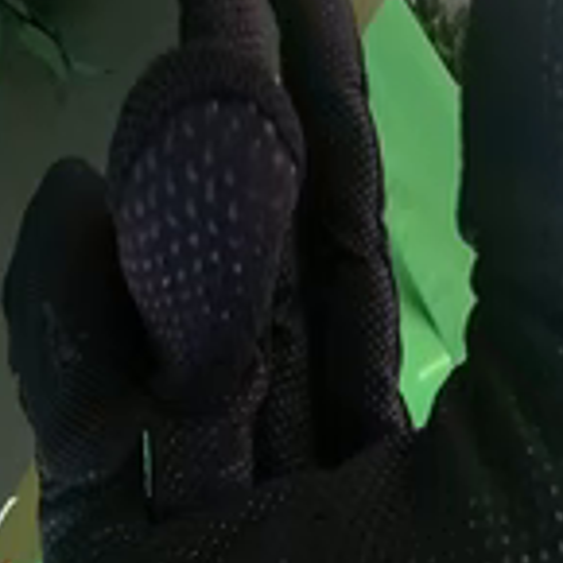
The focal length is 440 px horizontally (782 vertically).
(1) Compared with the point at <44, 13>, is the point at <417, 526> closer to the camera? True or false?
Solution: true
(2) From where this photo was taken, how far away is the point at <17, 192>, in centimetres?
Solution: 13.8 centimeters.
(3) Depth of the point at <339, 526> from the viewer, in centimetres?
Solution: Depth: 6.6 centimeters.
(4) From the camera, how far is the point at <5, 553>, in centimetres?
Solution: Looks like 25.2 centimeters.
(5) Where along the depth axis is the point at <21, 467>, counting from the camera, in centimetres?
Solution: Approximately 22.2 centimeters.
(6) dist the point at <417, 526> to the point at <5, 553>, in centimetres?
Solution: 27.6 centimeters or so.
